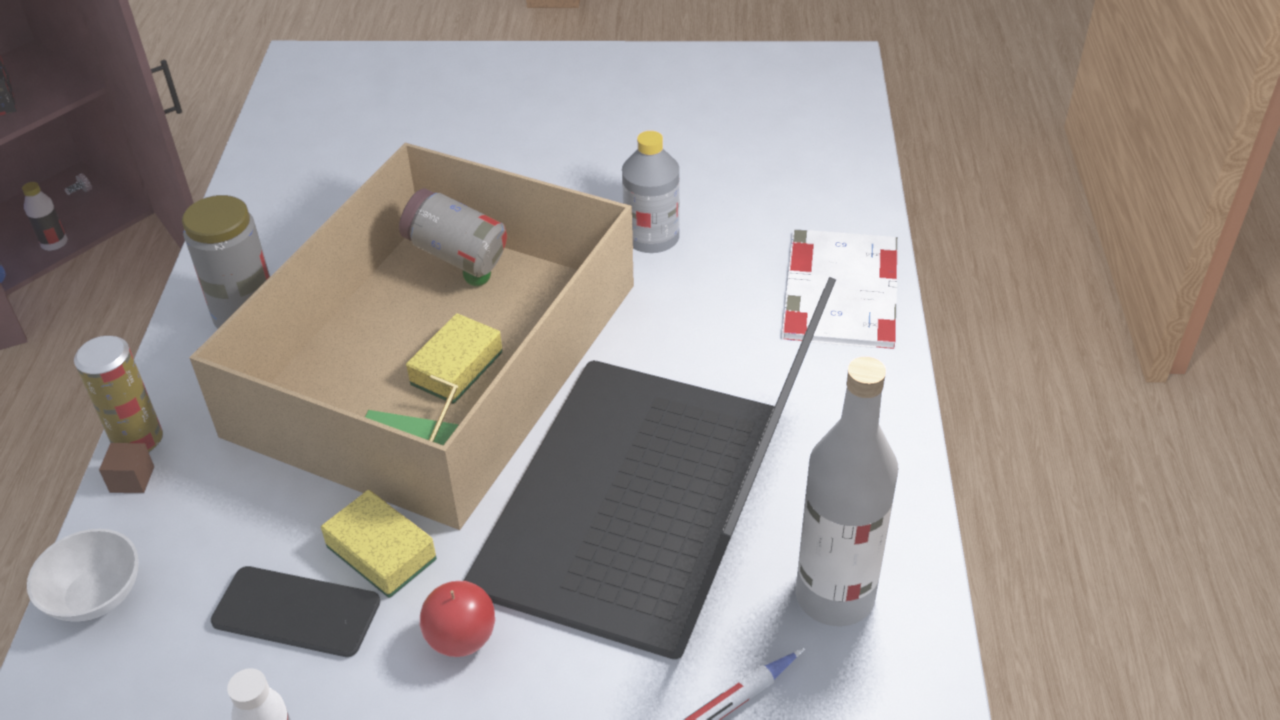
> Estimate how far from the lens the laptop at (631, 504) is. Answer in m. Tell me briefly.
It's about 1.33 m away.
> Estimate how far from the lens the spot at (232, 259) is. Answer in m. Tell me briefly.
It's about 1.46 m away.
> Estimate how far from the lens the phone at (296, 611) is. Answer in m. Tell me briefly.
It's about 1.26 m away.
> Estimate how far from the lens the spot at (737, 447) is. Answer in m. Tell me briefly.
It's about 1.38 m away.
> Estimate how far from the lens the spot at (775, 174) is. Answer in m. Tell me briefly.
It's about 1.73 m away.
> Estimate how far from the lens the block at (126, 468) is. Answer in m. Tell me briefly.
It's about 1.35 m away.
